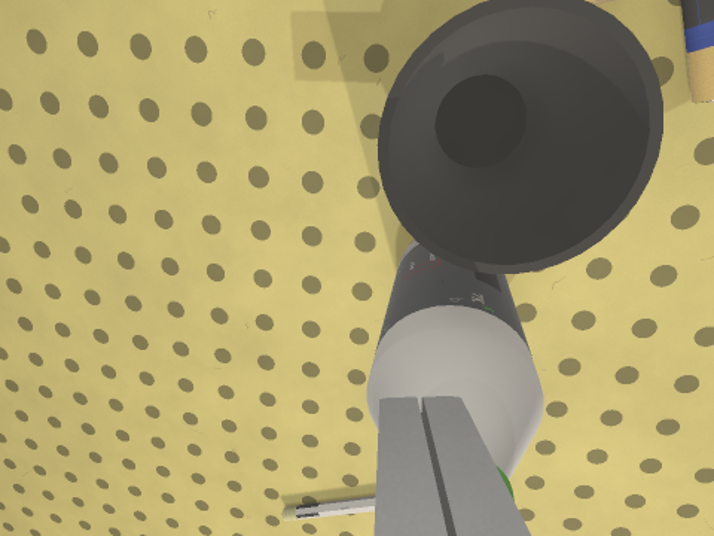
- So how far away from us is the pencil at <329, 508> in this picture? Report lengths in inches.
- That's 12.8 inches.
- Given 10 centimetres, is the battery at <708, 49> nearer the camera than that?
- Nope
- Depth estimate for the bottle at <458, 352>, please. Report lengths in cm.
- Estimated at 12.7 centimetres.
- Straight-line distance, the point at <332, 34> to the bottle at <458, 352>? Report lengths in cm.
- The distance is about 16.6 centimetres.
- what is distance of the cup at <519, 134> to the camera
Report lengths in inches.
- 8.0 inches from the camera.
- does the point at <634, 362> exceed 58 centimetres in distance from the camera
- Nope
